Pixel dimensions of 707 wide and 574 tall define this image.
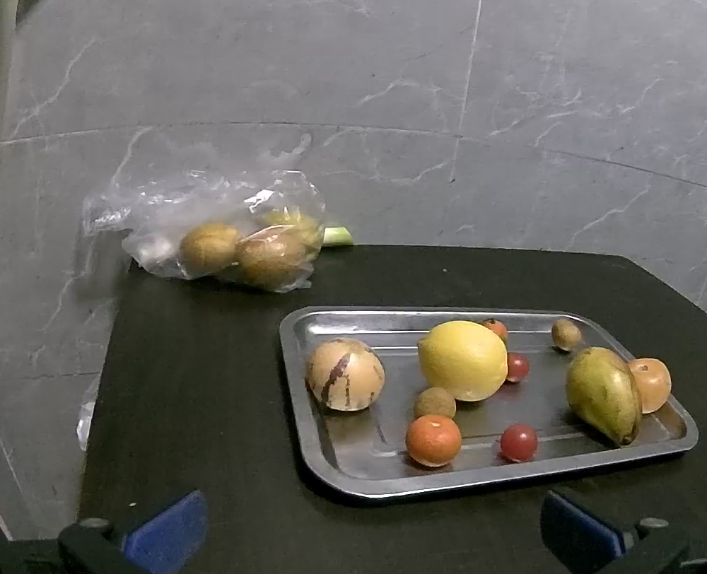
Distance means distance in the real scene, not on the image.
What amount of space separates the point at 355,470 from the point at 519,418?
137 millimetres

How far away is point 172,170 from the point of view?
0.540m

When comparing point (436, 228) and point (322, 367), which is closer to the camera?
point (322, 367)

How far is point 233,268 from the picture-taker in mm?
481

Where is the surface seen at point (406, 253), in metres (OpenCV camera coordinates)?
(0.063, -0.041, 0.616)

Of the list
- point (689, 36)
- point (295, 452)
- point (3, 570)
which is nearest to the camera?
point (3, 570)

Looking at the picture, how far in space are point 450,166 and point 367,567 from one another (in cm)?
49.6

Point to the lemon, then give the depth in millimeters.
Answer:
(463,360), 337 millimeters

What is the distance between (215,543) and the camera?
23.1cm

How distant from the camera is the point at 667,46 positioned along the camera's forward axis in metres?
0.596

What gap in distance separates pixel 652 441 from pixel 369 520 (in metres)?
0.237

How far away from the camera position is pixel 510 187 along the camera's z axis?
0.648 m

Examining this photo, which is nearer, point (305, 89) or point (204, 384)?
point (204, 384)

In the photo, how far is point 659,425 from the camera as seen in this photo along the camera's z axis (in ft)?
1.161

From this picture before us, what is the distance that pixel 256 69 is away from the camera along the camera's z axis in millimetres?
516

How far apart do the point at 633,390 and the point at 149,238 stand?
46.6cm

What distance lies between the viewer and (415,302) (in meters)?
0.509

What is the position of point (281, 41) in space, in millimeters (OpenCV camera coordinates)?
(-79, -266, 508)
